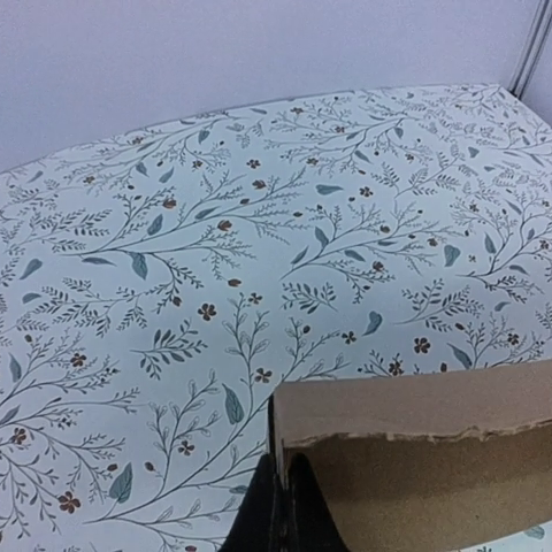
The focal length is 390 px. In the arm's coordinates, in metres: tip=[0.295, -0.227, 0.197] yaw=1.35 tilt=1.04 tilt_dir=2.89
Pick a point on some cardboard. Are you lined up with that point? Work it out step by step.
Cardboard: at (445, 453)
Going straight down, the gripper lands at: (284, 472)
Error right in the picture ≈ 0.055 m
Error up in the picture ≈ 0.005 m
Picture right, in the arm's axes = (cos(yaw), sin(yaw)) = (cos(1.35), sin(1.35)) = (0.219, 0.976)
Picture up, in the arm's axes = (-sin(yaw), cos(yaw)) = (-0.976, 0.219)
Move = error right * picture right + error up * picture up = 0.055 * (0.219, 0.976) + 0.005 * (-0.976, 0.219) = (0.007, 0.055) m
Goal = tip + move = (0.295, -0.227) + (0.007, 0.055) = (0.302, -0.172) m
Length of the move = sqrt(0.007^2 + 0.055^2) = 0.055 m
Lined up (within 0.02 m)? 0.055 >= 0.02, so no
